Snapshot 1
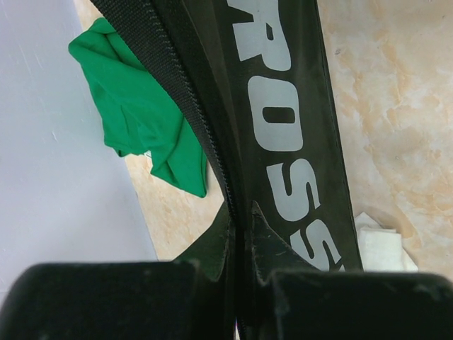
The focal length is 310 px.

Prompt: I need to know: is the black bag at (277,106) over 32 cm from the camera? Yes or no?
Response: No

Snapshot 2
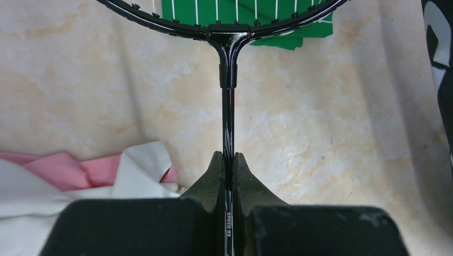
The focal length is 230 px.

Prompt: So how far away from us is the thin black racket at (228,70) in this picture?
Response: Relative to the camera, the thin black racket at (228,70) sits at a depth of 11.7 cm.

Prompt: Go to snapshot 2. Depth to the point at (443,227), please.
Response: By my estimate, the point at (443,227) is 35.3 cm from the camera.

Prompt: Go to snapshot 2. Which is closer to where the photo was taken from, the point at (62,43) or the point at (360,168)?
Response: Depth-wise, of the point at (62,43) and the point at (360,168), the nearer is the point at (62,43).

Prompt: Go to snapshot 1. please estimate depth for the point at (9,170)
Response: The camera is separated from the point at (9,170) by 46.5 cm.

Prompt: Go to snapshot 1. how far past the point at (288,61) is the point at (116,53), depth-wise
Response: From the viewpoint, the point at (116,53) is farther than the point at (288,61) by approximately 20.5 cm.

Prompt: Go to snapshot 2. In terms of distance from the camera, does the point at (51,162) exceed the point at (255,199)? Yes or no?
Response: Yes

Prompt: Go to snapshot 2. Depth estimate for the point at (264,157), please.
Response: Along the camera's viewing axis, the point at (264,157) is 30.1 cm out.

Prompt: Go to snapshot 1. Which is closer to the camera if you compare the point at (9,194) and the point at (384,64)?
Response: Between the point at (9,194) and the point at (384,64), the one closer to the camera is the point at (384,64).

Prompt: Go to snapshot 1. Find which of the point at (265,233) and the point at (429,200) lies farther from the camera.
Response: Of the point at (265,233) and the point at (429,200), the one with the larger depth is the point at (429,200).

